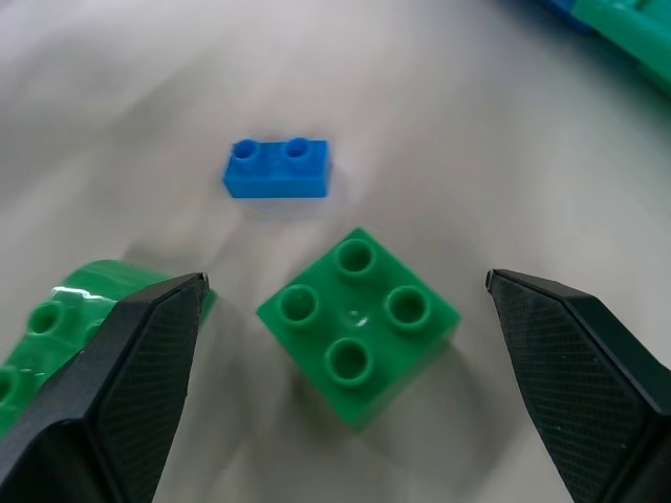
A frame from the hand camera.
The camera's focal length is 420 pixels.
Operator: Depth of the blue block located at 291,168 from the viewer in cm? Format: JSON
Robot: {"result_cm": 12.1}
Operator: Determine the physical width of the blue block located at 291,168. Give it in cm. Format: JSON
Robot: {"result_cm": 1.6}
